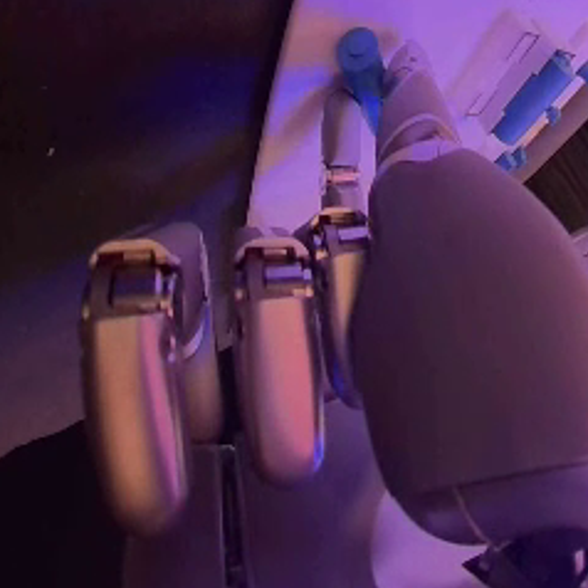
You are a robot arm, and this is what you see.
Could you work out the distance between the spot at pixel (534, 40) and the spot at pixel (191, 159)?
(A) 0.338 meters (B) 0.168 meters (C) 0.083 meters (D) 0.682 meters
Answer:
B
The spot at pixel (186, 151) is how far from the camera?
(A) 0.463 meters (B) 0.234 meters (C) 0.118 meters
Answer:
C
How far does the camera sit from the spot at pixel (243, 206)?
(A) 0.245 meters (B) 0.163 meters
Answer:
B
The spot at pixel (243, 206) from the spot at pixel (487, 3), distance?
(A) 0.063 meters (B) 0.657 meters (C) 0.138 meters (D) 0.301 meters
Answer:
C
